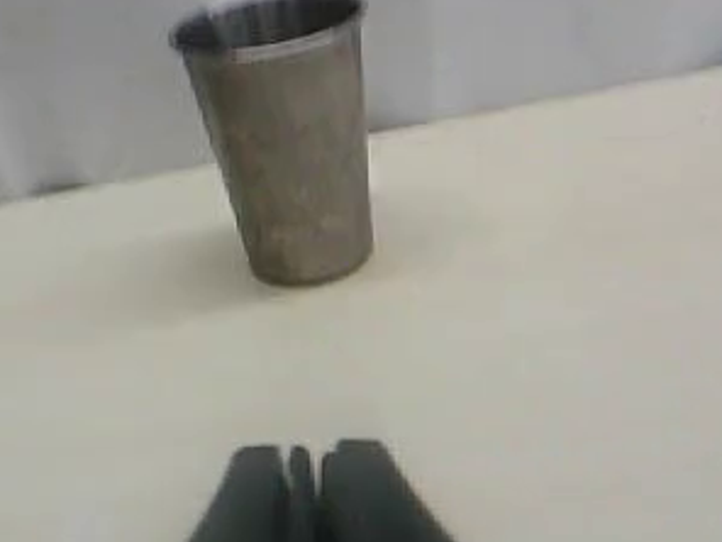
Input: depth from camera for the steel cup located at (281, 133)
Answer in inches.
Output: Estimated at 19.6 in.
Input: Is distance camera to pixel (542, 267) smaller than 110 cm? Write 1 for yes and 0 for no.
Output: 1
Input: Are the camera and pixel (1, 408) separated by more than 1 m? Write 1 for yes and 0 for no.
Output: 0
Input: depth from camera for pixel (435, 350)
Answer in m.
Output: It's 0.487 m away.
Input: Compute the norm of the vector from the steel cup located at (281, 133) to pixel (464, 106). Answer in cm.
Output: About 21.9 cm.
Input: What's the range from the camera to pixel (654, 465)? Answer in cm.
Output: 41.4 cm or so.
